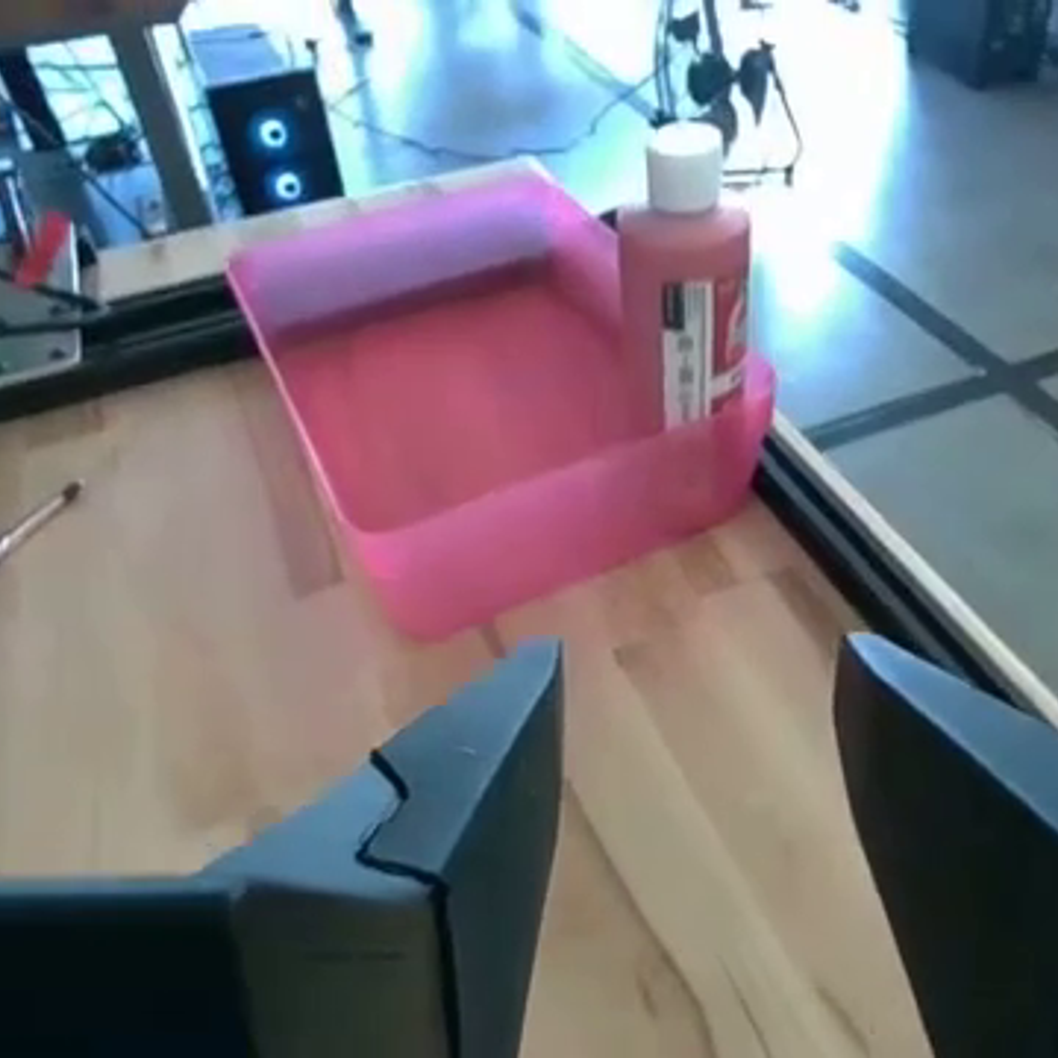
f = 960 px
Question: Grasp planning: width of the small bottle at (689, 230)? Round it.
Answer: Around 5 cm

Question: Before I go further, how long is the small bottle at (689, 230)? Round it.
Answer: Around 11 cm

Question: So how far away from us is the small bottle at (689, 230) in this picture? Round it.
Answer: Around 34 cm

